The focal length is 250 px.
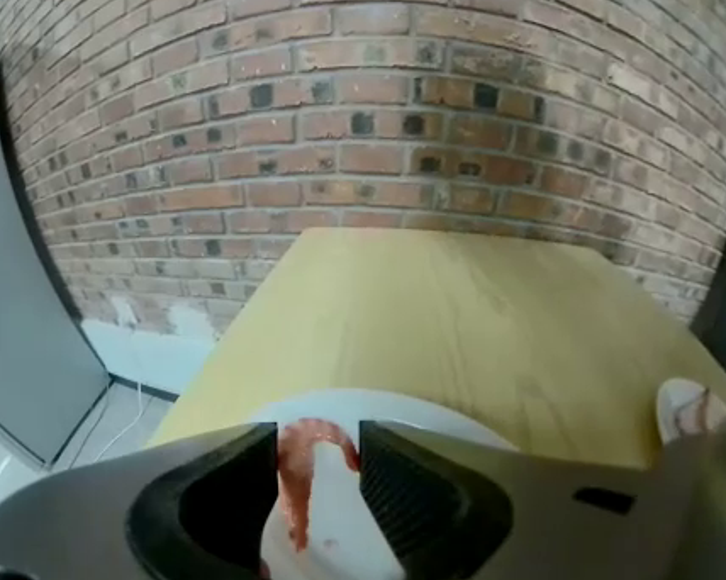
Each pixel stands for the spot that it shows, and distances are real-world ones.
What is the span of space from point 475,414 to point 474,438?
0.032 meters

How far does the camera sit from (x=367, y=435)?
0.095 meters

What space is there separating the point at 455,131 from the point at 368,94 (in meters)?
0.156

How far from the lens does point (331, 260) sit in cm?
35.5

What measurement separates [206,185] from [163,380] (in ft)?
2.814

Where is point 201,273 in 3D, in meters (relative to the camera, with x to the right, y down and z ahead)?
(-0.401, -0.042, 0.555)

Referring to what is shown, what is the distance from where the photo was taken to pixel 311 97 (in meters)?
0.366

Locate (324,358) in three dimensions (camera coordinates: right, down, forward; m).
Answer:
(-0.030, 0.055, 0.198)

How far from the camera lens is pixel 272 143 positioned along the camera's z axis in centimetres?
40.6

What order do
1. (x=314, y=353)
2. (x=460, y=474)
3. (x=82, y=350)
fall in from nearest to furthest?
(x=460, y=474)
(x=314, y=353)
(x=82, y=350)

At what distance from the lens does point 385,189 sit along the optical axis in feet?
1.482

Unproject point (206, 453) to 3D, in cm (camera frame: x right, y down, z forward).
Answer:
(-4.4, 4.9, 5.8)

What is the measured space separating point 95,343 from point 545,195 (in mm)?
1596

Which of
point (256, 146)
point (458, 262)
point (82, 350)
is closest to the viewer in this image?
point (458, 262)

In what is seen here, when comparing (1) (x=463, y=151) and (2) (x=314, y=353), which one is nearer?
(2) (x=314, y=353)

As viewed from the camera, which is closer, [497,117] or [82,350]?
[497,117]

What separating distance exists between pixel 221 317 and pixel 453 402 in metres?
0.643

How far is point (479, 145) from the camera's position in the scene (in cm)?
40.3

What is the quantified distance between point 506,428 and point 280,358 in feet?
0.565

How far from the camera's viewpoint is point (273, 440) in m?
0.090

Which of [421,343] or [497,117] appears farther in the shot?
[497,117]

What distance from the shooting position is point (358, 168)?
43.3cm

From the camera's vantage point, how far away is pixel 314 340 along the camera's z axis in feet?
0.708
